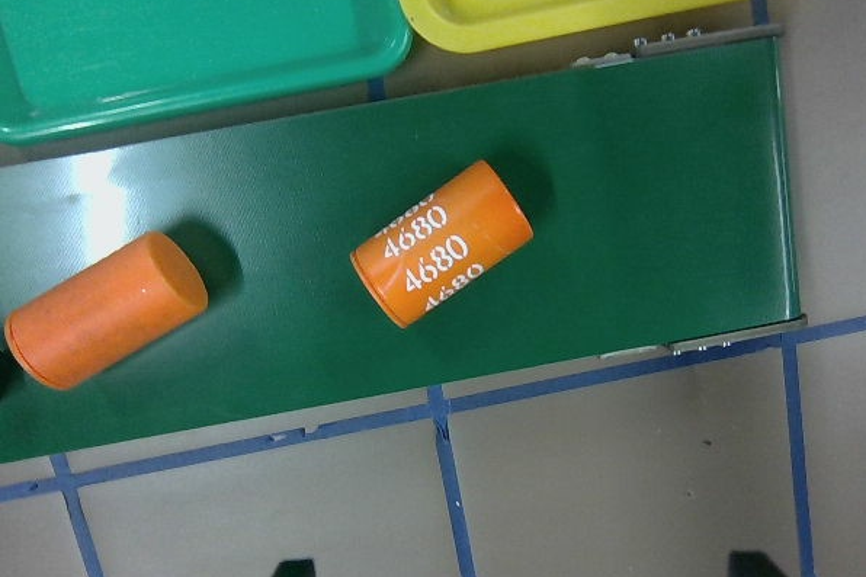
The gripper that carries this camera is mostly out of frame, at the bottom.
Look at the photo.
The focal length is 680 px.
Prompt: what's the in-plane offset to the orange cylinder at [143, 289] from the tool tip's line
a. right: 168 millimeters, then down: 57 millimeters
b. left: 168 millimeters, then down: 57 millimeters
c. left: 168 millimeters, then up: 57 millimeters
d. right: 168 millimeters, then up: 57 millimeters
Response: c

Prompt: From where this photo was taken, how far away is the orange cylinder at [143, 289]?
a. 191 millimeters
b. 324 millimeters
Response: b

